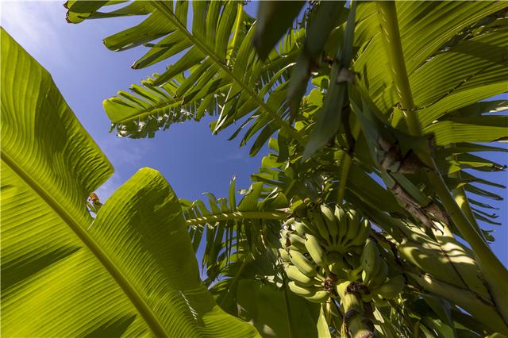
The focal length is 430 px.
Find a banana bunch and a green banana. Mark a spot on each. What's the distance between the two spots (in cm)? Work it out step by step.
Banana bunch: at (322, 251), depth ≈ 141.4 cm
Green banana: at (370, 261), depth ≈ 130.7 cm
Difference across the image ≈ 12.7 cm
Depth difference = 141.4 - 130.7 = 10.7 cm
Distance = sqrt(difference across the image^2 + depth difference^2) = sqrt(12.7^2 + 10.7^2) = 16.6 cm
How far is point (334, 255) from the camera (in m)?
1.452
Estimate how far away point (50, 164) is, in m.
1.279
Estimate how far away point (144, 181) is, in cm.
140.2
